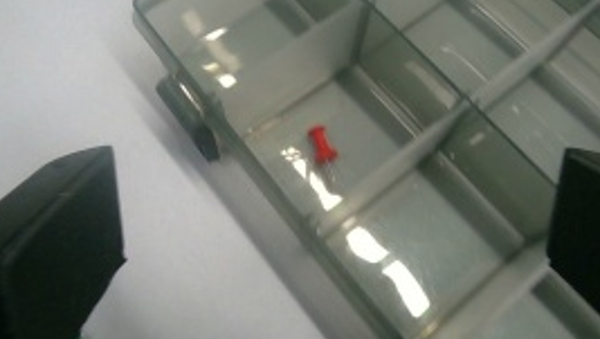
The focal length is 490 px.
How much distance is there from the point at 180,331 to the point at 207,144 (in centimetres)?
6.3

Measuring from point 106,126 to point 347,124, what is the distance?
94mm

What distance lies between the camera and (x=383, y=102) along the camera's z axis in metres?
0.194

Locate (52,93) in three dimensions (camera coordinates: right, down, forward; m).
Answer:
(-0.100, -0.031, 0.193)

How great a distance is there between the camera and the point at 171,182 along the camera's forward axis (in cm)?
18.2

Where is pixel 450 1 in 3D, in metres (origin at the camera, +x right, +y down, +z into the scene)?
(0.066, -0.074, 0.211)

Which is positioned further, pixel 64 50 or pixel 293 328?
pixel 64 50

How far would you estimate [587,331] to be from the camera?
168mm

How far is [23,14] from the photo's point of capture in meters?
0.205

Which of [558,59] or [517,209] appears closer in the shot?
[517,209]

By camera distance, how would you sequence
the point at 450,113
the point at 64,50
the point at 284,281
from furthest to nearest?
the point at 64,50 → the point at 284,281 → the point at 450,113

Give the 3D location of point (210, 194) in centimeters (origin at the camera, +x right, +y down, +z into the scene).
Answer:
(-3.3, 0.9, 18.1)

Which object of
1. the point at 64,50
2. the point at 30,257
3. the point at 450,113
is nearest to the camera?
the point at 30,257

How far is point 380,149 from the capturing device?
0.188 meters

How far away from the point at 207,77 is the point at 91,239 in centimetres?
12.7

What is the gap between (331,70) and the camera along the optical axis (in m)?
0.191

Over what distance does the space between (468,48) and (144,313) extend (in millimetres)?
163

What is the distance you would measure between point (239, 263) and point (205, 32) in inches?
3.74

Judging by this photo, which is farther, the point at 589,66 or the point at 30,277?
the point at 589,66

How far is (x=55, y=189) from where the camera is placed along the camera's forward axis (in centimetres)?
7.2

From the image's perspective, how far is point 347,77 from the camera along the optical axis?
0.645 ft

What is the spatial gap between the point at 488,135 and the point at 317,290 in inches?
3.01

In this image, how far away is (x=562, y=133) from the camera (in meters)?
0.193
